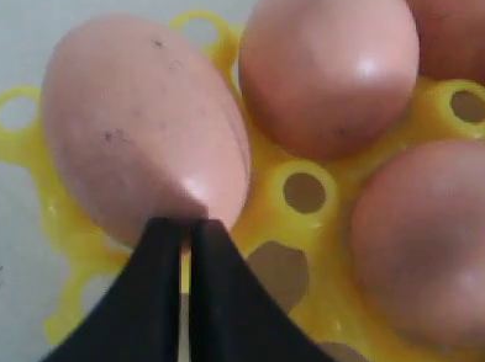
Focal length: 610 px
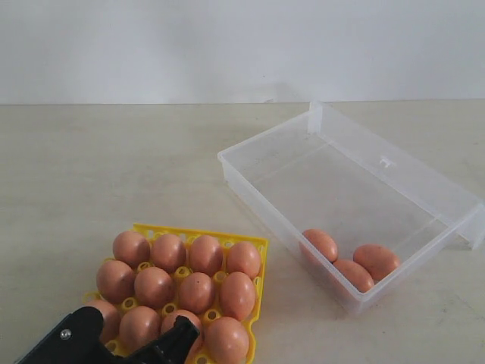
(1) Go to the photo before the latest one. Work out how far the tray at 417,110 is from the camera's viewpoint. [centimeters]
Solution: 15.1
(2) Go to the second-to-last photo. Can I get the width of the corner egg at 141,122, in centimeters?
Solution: 4.2
